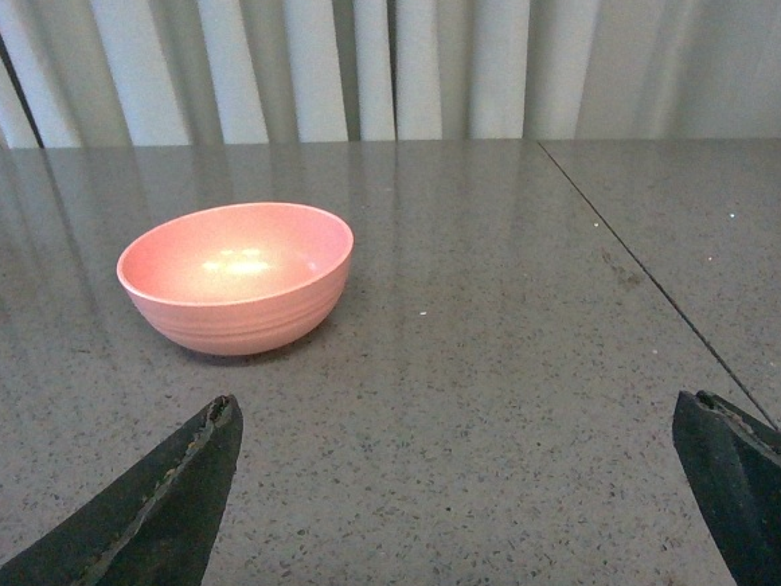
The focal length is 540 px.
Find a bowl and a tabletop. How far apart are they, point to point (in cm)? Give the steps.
Bowl: pixel (237, 276), depth ≈ 37.9 cm
Tabletop: pixel (653, 280), depth ≈ 39.4 cm
Difference across the image ≈ 30.3 cm
Depth difference = 39.4 − 37.9 = 1.5 cm
Straight-line distance = √(difference across the image² + depth difference²) = √(30.3² + 1.5²) = 30.3 cm
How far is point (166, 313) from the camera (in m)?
0.27
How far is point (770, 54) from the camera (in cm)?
68.4
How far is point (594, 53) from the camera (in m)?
0.70
